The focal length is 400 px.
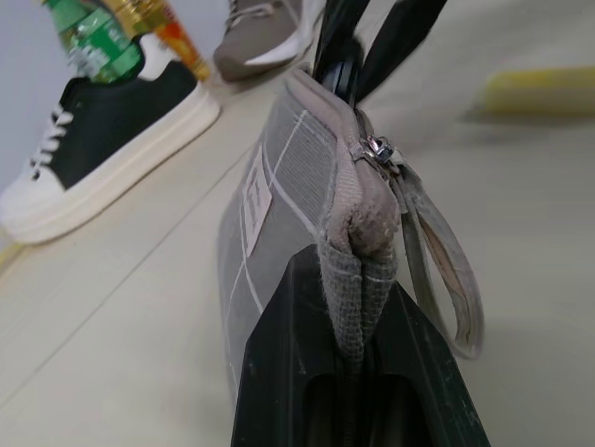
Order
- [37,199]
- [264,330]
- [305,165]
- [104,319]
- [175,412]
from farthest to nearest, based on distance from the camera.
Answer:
1. [37,199]
2. [104,319]
3. [175,412]
4. [305,165]
5. [264,330]

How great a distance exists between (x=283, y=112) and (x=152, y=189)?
27.9 centimetres

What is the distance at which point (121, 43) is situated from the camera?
1.279ft

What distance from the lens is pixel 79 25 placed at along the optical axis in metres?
0.369

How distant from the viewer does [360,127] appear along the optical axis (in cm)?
10.2

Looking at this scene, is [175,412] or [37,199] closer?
[175,412]

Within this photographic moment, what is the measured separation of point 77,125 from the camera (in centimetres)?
37.8

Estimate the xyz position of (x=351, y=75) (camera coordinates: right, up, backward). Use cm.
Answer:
(2.1, 5.8, -15.6)

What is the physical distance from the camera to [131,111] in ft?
1.284

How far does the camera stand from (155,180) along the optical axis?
1.301 feet

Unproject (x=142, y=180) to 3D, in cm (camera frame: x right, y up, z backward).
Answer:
(-16.3, 4.5, -41.2)

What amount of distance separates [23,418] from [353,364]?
250 mm

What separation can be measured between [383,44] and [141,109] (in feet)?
0.974

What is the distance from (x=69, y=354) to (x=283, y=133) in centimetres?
21.4

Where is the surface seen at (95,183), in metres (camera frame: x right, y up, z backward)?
(-0.199, 0.039, -0.384)

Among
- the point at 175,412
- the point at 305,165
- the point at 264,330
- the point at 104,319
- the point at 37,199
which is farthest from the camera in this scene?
the point at 37,199

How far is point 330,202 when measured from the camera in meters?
0.070

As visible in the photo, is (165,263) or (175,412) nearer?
(175,412)

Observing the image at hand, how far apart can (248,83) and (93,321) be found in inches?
13.94

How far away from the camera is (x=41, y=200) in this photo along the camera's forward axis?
1.240 feet

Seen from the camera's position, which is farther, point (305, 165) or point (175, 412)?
point (175, 412)

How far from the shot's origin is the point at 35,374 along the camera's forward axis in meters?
0.251
